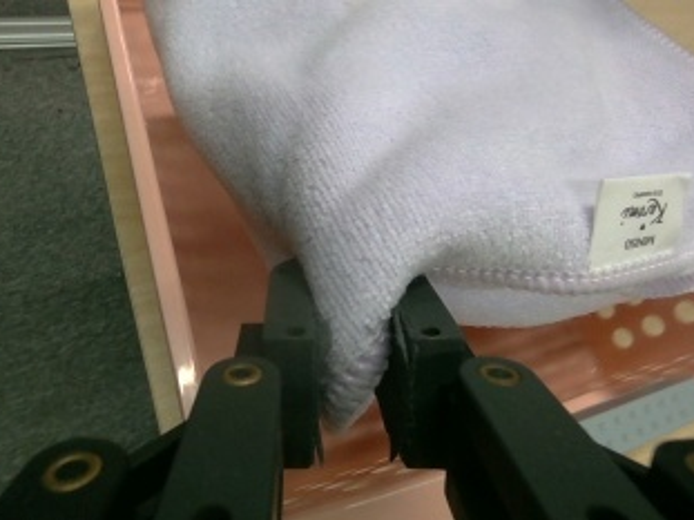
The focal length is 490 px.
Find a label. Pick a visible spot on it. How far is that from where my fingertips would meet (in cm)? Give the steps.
Where the fingertips would meet: at (338, 300), depth ≈ 11.4 cm
Label: at (639, 219), depth ≈ 12.7 cm
Ahead = object depth - fingertip depth = 12.7 - 11.4 = 1.3 cm
Right of the fingertips ≈ 8.1 cm
Down from the fingertips ≈ -2.0 cm
Straight-line distance = sqrt(ahead^2 + right^2 + down^2) = sqrt(1.3^2 + 8.1^2 + (-2.0)^2) = 8.4 cm
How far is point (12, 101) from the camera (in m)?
1.060
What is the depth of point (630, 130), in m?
0.136
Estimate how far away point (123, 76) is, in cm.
13.1
